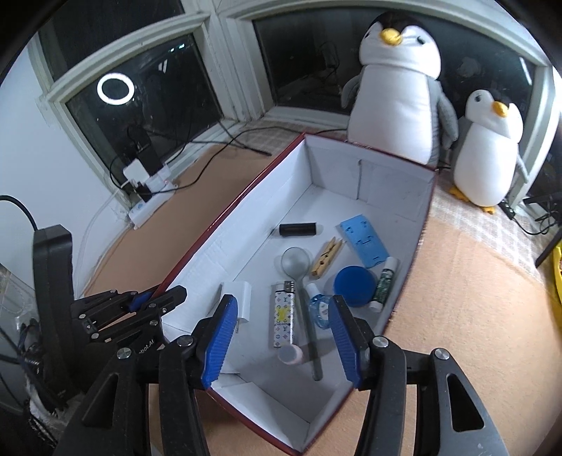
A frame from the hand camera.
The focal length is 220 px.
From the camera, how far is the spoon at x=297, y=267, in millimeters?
Somewhere near 273 millimeters.
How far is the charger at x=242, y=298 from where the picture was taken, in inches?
Close to 9.7 inches.
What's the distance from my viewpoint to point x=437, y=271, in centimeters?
The depth is 23.4 centimeters.
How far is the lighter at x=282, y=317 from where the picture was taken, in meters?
Depth: 0.239 meters.
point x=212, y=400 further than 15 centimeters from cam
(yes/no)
Yes
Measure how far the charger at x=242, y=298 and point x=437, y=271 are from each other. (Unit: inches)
Roughly 10.0 inches.
